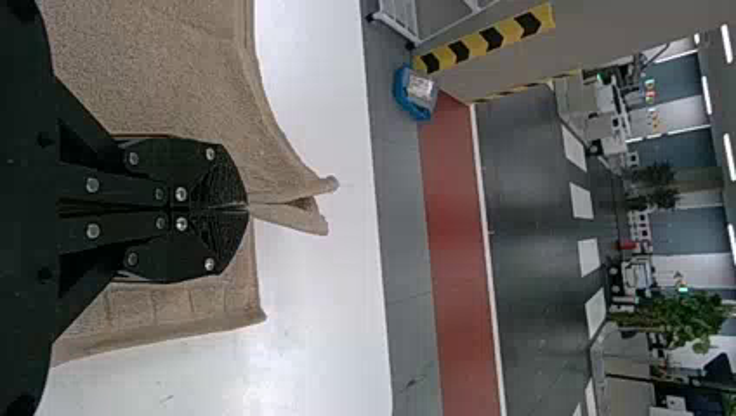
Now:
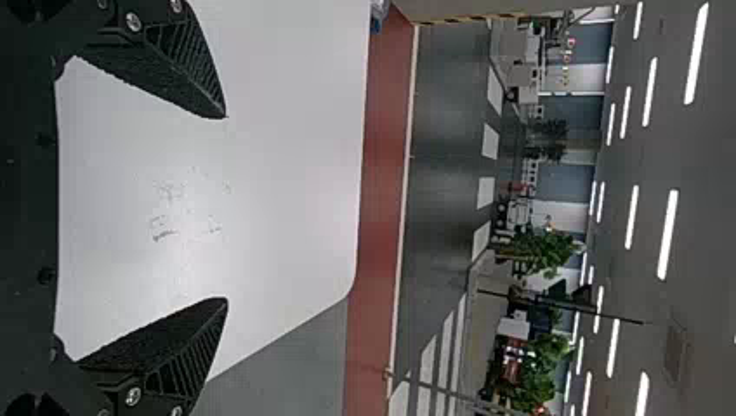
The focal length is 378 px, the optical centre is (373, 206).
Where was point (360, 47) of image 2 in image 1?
[356, 150]
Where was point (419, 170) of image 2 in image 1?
[501, 245]
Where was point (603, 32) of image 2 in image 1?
[687, 64]
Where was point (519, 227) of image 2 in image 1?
[643, 292]
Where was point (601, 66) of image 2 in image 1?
[696, 99]
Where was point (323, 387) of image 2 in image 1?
out of view
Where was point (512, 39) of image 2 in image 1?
[580, 94]
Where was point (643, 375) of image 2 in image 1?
out of view
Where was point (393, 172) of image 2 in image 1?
[471, 252]
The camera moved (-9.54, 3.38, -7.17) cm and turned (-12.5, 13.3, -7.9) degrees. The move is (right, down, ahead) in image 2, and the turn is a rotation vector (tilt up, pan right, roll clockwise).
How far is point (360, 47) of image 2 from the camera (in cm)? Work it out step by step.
In image 1: (356, 150)
Lens distortion: small
Without the rotation = (356, 150) rotated by (12.5, -13.3, 7.9) degrees = (276, 49)
Disparity in x = 276 - 360 = -84 px
Pixels from centre = 276 - 373 = -97 px
Depth = (focal length * move right - pixels from centre * move ahead) / disparity = (378 * (-9.54) - (-97) * (-7.17)) / (-84) = (-3606.12 - 695.49) / (-84) = -4301.61 / (-84) = 51.2 cm
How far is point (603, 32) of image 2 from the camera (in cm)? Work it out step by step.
In image 1: (687, 64)
Lens distortion: small
Without the rotation = (687, 64) rotated by (12.5, -13.3, 7.9) degrees = (601, 30)
Disparity in x = 601 - 603 = -2 px, too small to triangulate
Depth ~ 1080.1 cm
